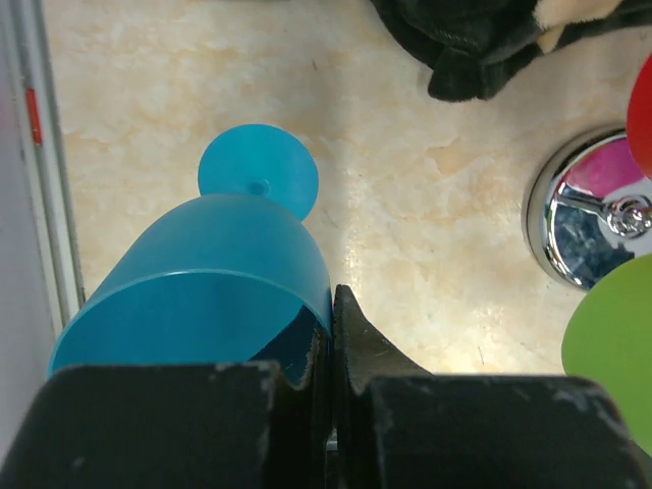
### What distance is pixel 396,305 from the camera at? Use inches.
14.3 inches

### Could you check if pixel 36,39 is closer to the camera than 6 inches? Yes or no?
no

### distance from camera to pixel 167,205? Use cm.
34.0 centimeters

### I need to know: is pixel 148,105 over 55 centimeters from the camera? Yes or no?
no

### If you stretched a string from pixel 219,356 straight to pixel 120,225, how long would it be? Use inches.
9.7 inches

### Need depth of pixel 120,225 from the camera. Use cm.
34.3 centimeters

